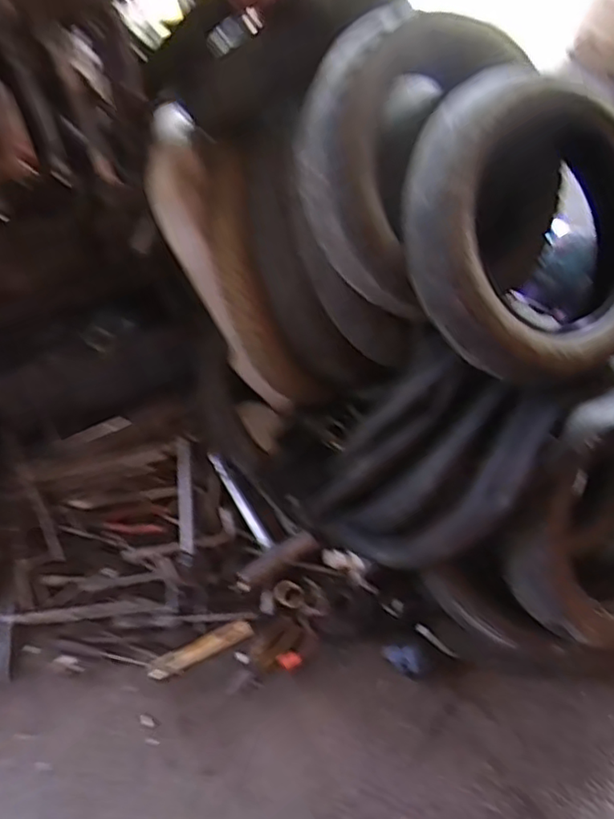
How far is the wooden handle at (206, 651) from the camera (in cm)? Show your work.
Edge pixels: (148, 675), (250, 624)
Physical size: about 20.0 cm
Size in pixels = sqrt((250 - 148)^2 + (675 - 624)^2) = 114 px
Focal length: about 620 px
Distance = focal length * physical size / size in pixels = 620 * 20.0 / 114 = 108.8 cm
